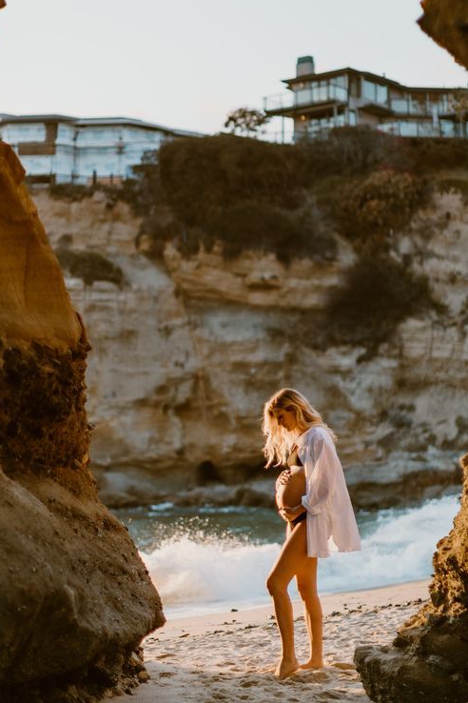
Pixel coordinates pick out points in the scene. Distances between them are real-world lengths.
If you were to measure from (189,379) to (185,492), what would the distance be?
8.54 ft

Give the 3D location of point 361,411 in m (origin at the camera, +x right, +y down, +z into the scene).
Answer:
(2.92, 1.35, 22.94)

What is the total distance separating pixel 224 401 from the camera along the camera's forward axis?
23451 mm

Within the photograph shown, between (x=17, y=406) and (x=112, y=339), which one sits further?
(x=112, y=339)

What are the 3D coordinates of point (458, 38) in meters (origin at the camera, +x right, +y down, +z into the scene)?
(0.84, -1.16, 3.64)

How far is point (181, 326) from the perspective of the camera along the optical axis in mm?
24022

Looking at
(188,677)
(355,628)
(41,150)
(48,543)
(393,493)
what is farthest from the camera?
(41,150)

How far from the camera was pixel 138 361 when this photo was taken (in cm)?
2383

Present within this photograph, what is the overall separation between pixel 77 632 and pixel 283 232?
19417 millimetres

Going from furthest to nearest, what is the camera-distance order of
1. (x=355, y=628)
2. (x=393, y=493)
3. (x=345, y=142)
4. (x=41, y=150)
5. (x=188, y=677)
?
(x=41, y=150)
(x=345, y=142)
(x=393, y=493)
(x=355, y=628)
(x=188, y=677)

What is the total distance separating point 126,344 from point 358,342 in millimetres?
5488

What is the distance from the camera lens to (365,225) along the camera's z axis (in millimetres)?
23927

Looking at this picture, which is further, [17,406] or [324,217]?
[324,217]

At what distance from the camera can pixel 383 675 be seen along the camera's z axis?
5.19m

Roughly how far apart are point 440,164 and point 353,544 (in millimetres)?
21040

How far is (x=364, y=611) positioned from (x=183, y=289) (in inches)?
630

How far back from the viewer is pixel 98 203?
967 inches

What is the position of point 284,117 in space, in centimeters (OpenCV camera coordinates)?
(193, -885, 3743)

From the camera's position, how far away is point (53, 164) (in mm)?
31921

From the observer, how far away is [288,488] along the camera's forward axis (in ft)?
19.6

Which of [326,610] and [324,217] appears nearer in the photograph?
[326,610]

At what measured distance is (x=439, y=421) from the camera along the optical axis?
74.3ft

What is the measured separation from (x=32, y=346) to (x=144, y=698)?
1955 mm
